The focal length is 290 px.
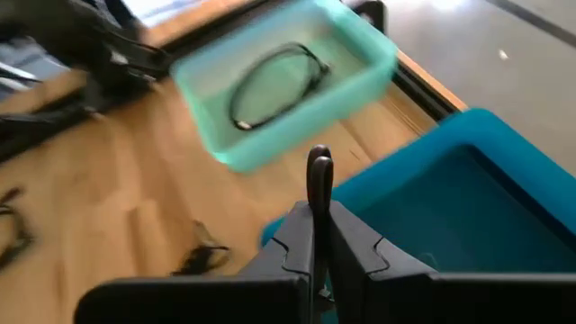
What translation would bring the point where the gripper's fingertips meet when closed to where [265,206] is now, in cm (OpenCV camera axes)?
(-4.5, 3.5, 24.4)

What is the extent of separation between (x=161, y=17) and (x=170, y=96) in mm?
243

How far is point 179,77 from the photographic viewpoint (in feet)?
1.342

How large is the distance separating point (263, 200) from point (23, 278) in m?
0.328

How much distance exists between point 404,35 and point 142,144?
1.631 metres

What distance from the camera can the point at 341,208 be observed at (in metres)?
0.097

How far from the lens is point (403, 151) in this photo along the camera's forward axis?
0.284 metres

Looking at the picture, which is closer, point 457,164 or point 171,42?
point 457,164

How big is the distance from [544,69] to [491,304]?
5.968 feet

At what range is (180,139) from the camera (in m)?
0.435

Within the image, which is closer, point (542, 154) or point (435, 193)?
point (542, 154)

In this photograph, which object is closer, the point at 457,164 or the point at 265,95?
the point at 457,164

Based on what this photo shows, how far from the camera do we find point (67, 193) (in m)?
0.430

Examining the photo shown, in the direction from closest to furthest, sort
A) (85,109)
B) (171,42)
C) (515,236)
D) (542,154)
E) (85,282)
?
(542,154) < (515,236) < (85,282) < (85,109) < (171,42)

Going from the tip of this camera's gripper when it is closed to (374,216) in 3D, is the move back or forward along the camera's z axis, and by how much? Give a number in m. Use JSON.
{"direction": "forward", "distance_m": 0.208}

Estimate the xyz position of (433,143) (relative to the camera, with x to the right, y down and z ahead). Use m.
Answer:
(0.144, -0.020, 0.299)

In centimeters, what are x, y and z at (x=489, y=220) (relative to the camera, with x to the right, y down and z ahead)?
(19.7, 5.8, 29.2)

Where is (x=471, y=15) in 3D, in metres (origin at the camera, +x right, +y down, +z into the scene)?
(0.998, -0.826, 1.621)

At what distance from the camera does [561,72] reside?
1.337m

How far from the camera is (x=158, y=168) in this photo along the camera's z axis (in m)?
0.416

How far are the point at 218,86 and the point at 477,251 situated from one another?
40.7cm

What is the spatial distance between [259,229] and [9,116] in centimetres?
45.1

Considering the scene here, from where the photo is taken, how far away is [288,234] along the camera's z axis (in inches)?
3.01

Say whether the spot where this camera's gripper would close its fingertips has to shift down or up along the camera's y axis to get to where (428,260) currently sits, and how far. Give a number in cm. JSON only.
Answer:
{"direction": "down", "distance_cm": 7.8}

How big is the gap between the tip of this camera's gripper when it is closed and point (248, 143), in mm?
232

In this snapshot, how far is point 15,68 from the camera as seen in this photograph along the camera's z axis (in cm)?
63.8

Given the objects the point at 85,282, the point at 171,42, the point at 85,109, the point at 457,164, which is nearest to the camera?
the point at 457,164
